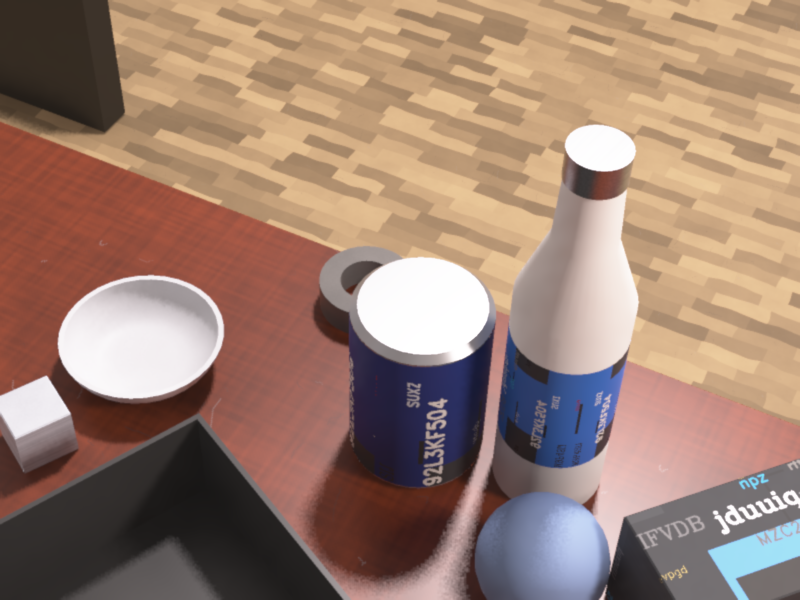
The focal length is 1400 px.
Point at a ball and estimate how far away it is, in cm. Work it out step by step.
Location: (542, 551)
Opposite edges: (476, 546), (608, 546)
Span in pixels = 608 - 476 = 132 px
Actual span ≈ 6.4 cm
Distance from the camera = focal length * actual span / span in pixels = 1400 * 6.4 / 132 = 67.9 cm
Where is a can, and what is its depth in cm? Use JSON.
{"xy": [419, 370], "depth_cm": 68.2}
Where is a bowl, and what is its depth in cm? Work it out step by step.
Location: (141, 338)
Opposite edges: (58, 340), (222, 340)
Span in pixels = 222 - 58 = 164 px
Actual span ≈ 9.3 cm
Distance from the camera = focal length * actual span / span in pixels = 1400 * 9.3 / 164 = 79.4 cm
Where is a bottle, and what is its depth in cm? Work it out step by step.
Location: (569, 329)
Opposite edges: (511, 306), (634, 321)
Span in pixels = sqrt((634 - 511)^2 + (321 - 306)^2) = 124 px
Actual span ≈ 5.8 cm
Distance from the camera = focal length * actual span / span in pixels = 1400 * 5.8 / 124 = 65.5 cm
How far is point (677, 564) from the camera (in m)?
0.647
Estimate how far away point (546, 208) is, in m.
1.906
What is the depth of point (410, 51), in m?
2.138
